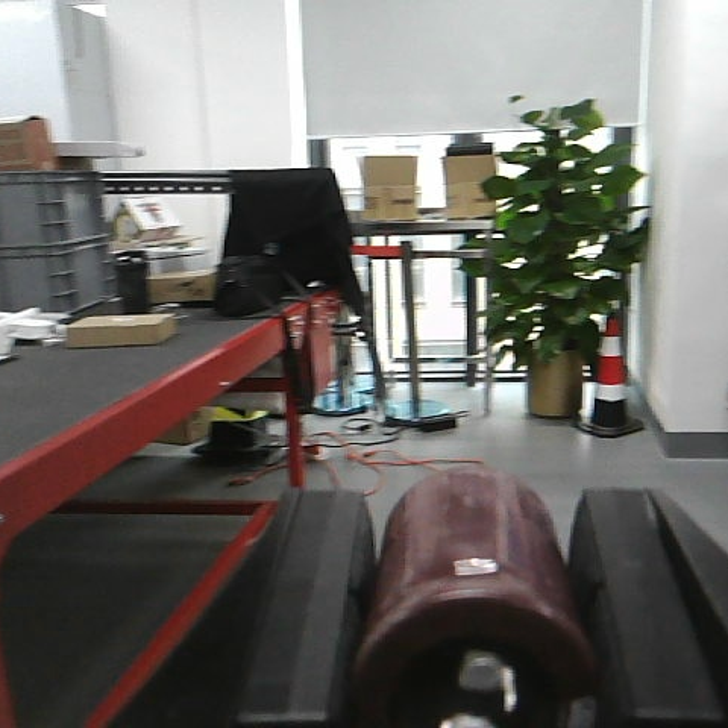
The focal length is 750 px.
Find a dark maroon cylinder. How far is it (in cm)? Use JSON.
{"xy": [472, 593], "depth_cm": 8.8}
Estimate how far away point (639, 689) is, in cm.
7.6
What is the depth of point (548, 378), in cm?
327.0
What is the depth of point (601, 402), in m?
3.157
